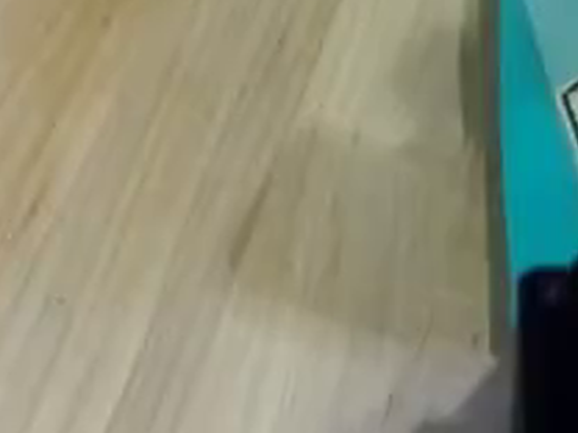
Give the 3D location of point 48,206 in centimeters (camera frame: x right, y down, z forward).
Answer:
(-5.7, -0.3, 26.2)

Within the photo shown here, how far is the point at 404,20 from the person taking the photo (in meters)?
0.292

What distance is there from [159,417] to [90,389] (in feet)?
0.055

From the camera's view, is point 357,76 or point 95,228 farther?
point 357,76

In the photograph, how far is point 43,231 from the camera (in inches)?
10.22

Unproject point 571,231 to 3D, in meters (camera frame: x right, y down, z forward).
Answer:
(0.063, 0.004, 0.222)

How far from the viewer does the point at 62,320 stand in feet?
0.815

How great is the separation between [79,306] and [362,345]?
0.216ft

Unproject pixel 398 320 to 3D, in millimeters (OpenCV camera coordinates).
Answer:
(27, 25, 247)

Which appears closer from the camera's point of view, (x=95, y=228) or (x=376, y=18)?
(x=95, y=228)

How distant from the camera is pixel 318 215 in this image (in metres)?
0.261

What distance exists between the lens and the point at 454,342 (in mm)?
244

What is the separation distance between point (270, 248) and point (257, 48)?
6.2 cm

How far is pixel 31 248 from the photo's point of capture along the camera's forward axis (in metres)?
0.257

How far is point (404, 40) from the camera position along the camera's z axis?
0.946 feet

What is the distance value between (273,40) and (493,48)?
6.3cm

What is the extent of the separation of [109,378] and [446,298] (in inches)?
3.12

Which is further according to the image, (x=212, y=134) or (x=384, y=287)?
(x=212, y=134)

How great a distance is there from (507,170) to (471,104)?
39 millimetres

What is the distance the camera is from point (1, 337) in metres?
0.247

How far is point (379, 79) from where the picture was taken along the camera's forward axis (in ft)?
0.922
